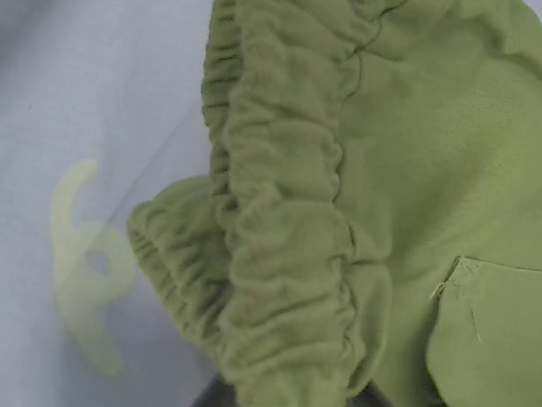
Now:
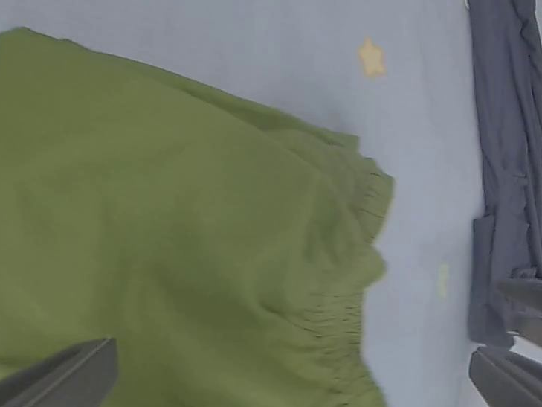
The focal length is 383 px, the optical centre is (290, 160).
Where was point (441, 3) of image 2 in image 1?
out of view
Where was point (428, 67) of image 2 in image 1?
out of view
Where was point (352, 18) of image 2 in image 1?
out of view
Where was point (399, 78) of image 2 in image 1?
out of view
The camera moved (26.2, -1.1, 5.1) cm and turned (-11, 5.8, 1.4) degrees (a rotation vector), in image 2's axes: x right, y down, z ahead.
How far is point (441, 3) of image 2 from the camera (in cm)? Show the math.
Same point in image 1: out of view, so can't triangulate
Estimated depth ≈ 41.8 cm
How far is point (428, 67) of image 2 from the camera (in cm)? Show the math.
Same point in image 1: out of view, so can't triangulate
Estimated depth ≈ 38.9 cm
